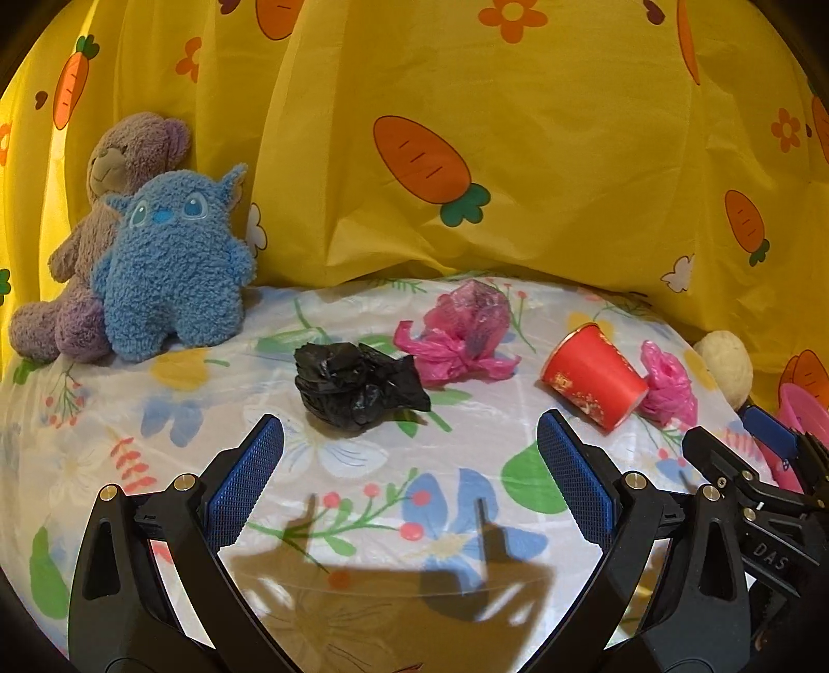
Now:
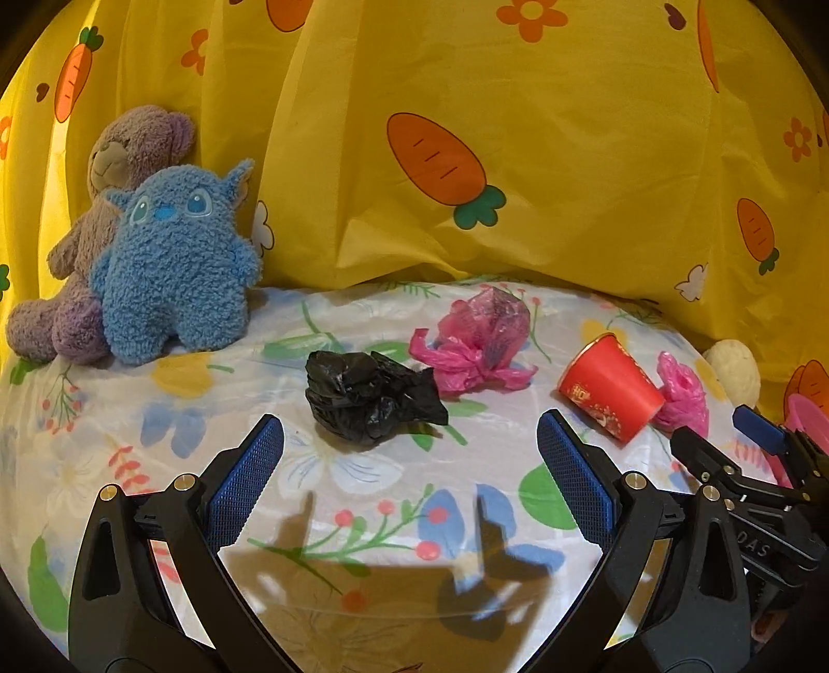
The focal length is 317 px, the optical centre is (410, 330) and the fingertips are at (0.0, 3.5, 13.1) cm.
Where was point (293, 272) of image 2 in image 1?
[287, 271]
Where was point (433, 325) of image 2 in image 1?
[419, 318]
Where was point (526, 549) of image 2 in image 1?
[508, 531]
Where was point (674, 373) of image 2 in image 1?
[657, 361]
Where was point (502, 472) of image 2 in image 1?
[485, 458]
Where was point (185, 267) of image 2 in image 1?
[182, 268]
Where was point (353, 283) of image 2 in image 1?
[343, 280]
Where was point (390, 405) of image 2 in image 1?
[375, 392]
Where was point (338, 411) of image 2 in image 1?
[325, 397]
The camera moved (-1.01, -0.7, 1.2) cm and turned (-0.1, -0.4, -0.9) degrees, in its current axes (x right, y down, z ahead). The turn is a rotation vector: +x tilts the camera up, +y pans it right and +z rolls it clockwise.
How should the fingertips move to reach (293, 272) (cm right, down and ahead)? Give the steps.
In image 1: (287, 271)
Lens distortion: small
With the camera's turn undone = (287, 271) rotated by (0.1, 0.4, 0.9) degrees = (290, 269)
Disparity in x = 290 - 293 = -3 px, too small to triangulate
Depth by eye ≈ 32.0 cm
Right of the camera ≈ -12.5 cm
Down from the camera ≈ -6.2 cm
From the fingertips = (right, down, depth) - fingertips = (-12.5, -6.2, 32.0) - (0.0, 3.5, 13.1) = (-12.5, -9.7, 18.9) cm
Would closing now pinch that exact spot? no
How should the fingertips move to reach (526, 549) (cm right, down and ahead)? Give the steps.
In image 1: (508, 531)
Lens distortion: too large to triangulate
Depth by eye ≈ 14.8 cm
Right of the camera ≈ 7.0 cm
Down from the camera ≈ 13.3 cm
From the fingertips = (right, down, depth) - fingertips = (7.0, 13.3, 14.8) - (0.0, 3.5, 13.1) = (7.0, 9.8, 1.7) cm
Would closing now pinch that exact spot? no
